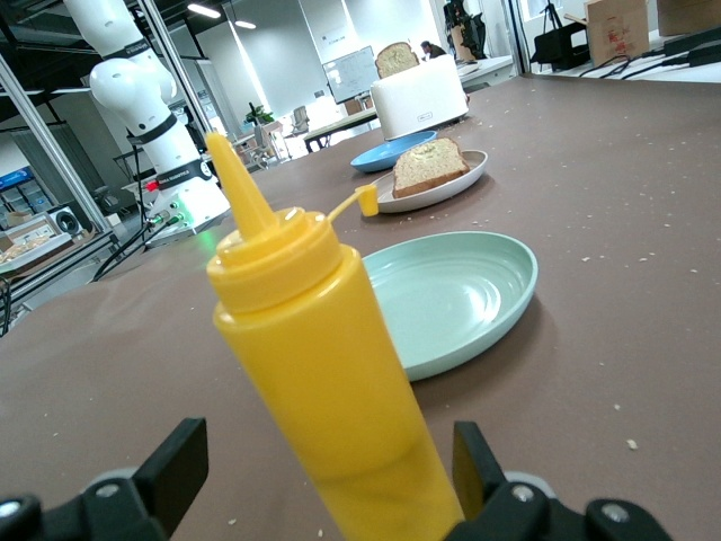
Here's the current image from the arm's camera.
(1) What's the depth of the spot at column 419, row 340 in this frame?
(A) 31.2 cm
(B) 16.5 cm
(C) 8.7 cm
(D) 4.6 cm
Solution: A
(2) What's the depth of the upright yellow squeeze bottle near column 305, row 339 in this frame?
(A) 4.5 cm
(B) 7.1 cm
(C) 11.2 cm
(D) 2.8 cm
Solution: C
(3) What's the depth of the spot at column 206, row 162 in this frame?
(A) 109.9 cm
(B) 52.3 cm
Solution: A
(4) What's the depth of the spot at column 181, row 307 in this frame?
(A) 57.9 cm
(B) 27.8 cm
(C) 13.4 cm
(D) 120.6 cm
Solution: A
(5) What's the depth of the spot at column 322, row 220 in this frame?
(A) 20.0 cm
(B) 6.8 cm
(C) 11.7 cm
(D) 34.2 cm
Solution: C
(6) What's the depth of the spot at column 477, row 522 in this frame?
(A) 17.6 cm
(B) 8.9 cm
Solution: B
